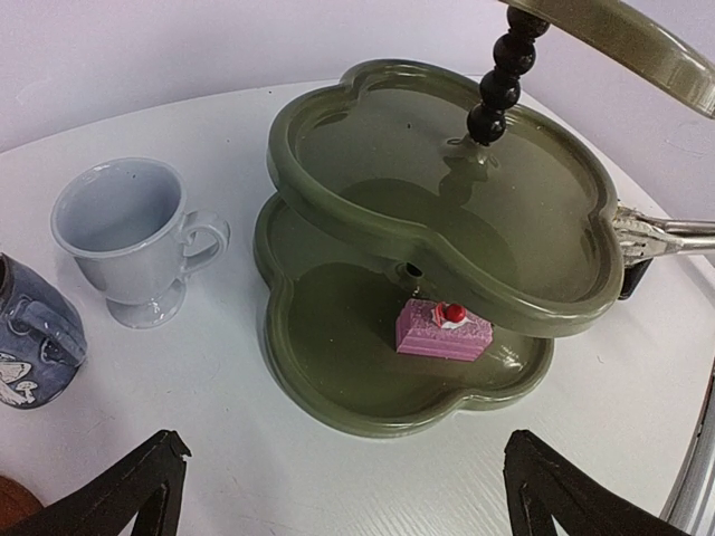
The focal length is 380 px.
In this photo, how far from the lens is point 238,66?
1.575 ft

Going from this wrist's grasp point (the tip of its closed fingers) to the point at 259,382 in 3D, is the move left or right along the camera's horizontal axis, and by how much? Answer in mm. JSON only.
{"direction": "left", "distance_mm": 59}

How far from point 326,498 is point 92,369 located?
7.08 inches

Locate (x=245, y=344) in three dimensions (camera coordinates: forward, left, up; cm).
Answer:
(25.9, 7.2, -5.9)

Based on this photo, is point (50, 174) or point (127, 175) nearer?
point (127, 175)

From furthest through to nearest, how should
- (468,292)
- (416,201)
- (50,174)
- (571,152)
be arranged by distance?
(50,174)
(571,152)
(416,201)
(468,292)

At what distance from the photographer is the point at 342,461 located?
219 millimetres

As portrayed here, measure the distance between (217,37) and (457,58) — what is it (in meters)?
0.527

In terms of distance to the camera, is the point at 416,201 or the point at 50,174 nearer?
the point at 416,201

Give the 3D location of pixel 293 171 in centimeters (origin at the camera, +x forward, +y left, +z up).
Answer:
(17.0, 2.5, 4.1)

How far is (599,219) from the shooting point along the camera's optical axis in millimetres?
206

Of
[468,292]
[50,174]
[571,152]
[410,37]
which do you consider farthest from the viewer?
[410,37]

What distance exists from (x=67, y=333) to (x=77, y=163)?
0.893ft

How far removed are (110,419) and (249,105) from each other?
40.9 cm

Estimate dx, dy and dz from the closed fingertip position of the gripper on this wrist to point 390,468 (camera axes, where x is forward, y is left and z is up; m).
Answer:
(0.129, -0.029, -0.082)

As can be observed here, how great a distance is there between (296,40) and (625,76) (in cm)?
68.2

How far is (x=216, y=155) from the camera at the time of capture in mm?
385

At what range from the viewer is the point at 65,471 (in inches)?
6.61

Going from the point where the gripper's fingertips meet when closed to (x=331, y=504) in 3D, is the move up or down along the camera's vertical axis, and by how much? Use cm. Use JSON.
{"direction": "down", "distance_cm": 9.5}

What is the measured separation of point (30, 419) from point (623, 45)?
350 mm

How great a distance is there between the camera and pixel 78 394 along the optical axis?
7.98 inches

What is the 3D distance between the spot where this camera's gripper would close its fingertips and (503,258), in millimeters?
128

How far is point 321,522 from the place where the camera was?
0.191m

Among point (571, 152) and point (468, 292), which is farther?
point (571, 152)

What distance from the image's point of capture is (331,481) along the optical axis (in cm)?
21.0

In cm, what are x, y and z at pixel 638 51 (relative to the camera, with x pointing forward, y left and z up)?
(7.3, -8.1, 5.8)

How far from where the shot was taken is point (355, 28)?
0.538 metres
